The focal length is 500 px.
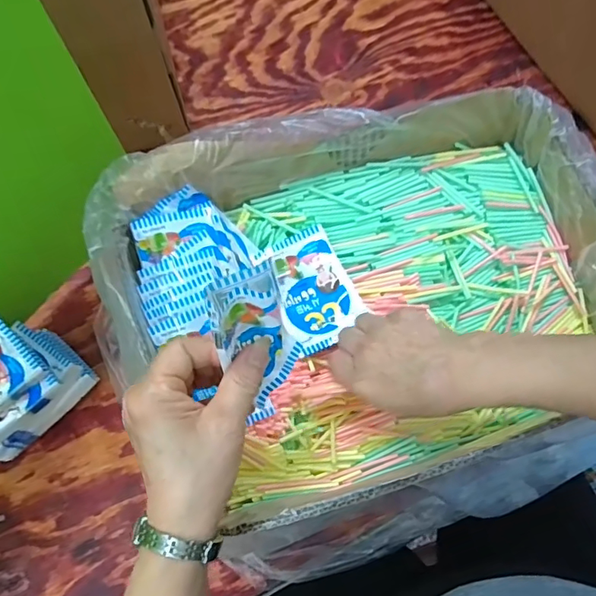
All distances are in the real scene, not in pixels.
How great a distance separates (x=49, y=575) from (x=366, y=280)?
1.321 feet

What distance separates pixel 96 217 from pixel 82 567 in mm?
319

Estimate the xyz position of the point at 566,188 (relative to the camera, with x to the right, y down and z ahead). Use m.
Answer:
(0.241, -0.095, 0.450)

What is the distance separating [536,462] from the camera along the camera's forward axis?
44.9 centimetres

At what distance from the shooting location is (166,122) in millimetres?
614

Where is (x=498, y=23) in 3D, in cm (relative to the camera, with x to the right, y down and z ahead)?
(27.9, -37.1, 73.3)

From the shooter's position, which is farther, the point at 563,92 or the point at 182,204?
the point at 563,92

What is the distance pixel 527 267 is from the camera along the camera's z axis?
47.6 centimetres

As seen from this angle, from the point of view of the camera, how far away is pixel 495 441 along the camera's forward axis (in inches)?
12.88

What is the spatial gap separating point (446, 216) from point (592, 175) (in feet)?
0.416

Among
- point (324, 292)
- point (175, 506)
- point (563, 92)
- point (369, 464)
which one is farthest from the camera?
point (563, 92)

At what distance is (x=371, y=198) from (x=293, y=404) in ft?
0.678

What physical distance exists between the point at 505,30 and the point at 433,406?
0.622 meters

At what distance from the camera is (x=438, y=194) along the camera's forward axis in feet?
1.629

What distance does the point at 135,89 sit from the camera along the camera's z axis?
591 mm

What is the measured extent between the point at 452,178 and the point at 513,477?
291 millimetres

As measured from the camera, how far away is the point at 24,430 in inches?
18.04

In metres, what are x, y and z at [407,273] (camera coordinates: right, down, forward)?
(0.103, -0.020, 0.466)

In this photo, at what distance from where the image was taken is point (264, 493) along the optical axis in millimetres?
403

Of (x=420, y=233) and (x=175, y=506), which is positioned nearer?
(x=175, y=506)

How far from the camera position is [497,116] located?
1.568ft

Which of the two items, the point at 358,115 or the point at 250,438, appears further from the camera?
the point at 358,115

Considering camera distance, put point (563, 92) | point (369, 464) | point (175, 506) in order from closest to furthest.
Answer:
point (175, 506), point (369, 464), point (563, 92)
